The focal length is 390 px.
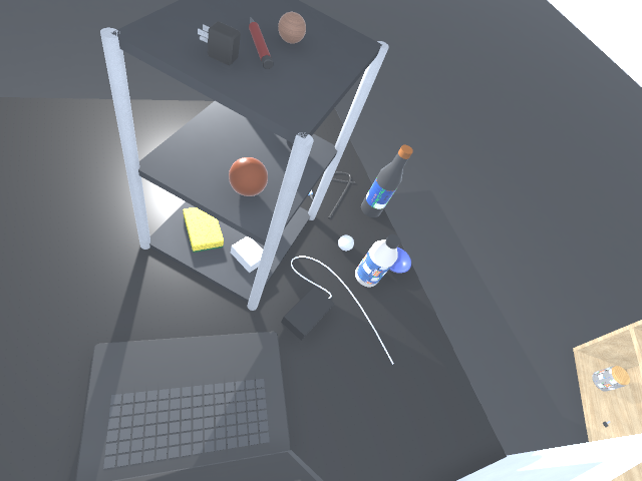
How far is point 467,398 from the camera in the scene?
0.856 meters

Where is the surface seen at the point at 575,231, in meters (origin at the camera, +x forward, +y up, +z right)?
(2.365, 0.052, 1.554)

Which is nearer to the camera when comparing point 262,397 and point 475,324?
point 262,397

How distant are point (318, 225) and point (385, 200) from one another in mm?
190

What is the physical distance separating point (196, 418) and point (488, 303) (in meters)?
1.567

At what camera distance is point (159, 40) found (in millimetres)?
487

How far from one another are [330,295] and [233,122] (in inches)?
17.07

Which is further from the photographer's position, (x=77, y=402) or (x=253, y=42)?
(x=77, y=402)

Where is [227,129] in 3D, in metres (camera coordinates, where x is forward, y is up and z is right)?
(0.763, 0.218, -0.185)

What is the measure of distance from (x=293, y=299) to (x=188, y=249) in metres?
0.258

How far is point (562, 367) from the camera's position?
177.6 cm

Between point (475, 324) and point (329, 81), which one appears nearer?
point (329, 81)

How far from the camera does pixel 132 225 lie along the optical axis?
86.6 cm

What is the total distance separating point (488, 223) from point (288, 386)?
1784 millimetres

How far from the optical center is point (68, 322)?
72.2 cm

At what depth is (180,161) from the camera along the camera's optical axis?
686 millimetres

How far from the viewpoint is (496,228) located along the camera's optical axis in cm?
218.1

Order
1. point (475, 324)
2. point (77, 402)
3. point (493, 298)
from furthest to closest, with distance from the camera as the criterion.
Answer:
1. point (493, 298)
2. point (475, 324)
3. point (77, 402)

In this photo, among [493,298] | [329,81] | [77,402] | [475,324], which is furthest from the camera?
[493,298]

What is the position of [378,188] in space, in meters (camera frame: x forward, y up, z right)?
(0.996, 0.133, 0.148)

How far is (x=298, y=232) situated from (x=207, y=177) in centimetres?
32.7

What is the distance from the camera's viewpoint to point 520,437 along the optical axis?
5.022 feet

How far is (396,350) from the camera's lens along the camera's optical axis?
2.867ft
